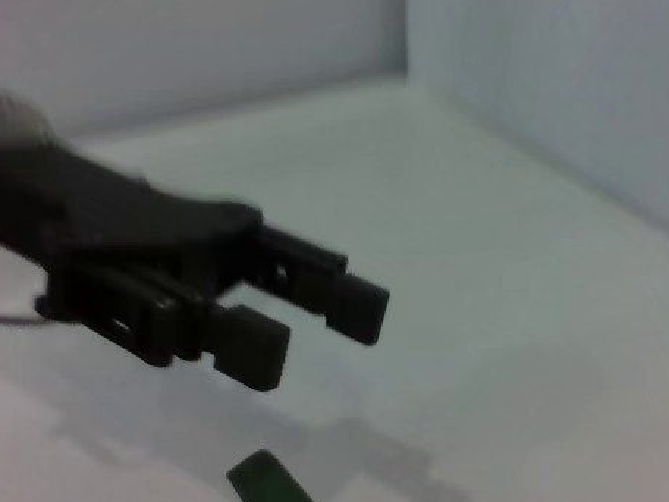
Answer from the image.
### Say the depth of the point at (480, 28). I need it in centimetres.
70.5cm

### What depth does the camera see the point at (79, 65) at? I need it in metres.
0.712m

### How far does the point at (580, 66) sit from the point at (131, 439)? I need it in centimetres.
39.5cm

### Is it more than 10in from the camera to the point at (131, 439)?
yes

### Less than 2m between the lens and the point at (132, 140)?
yes

